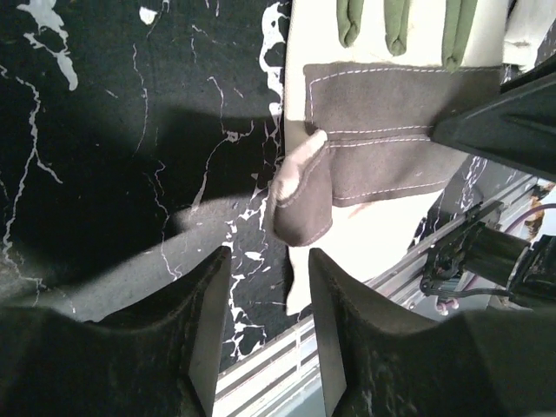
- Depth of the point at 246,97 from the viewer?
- 15.4cm.
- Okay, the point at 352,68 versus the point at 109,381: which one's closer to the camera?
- The point at 109,381.
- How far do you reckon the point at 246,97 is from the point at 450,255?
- 35.0cm.
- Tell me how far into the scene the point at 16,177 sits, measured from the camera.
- 10.9cm.
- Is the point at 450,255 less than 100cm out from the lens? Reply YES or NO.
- YES.
